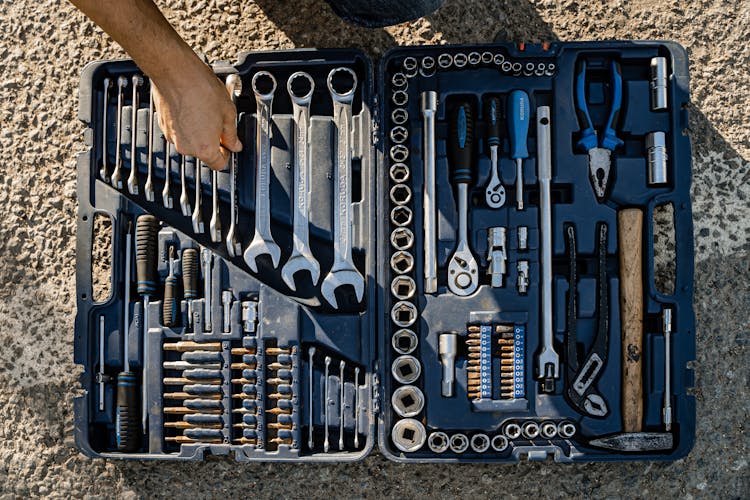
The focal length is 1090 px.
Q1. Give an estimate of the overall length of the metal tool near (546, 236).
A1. ~35 centimeters

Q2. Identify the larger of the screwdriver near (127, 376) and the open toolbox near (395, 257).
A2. The open toolbox

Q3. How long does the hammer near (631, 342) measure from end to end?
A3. ~29 centimeters

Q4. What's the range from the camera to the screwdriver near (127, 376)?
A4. ~135 centimeters

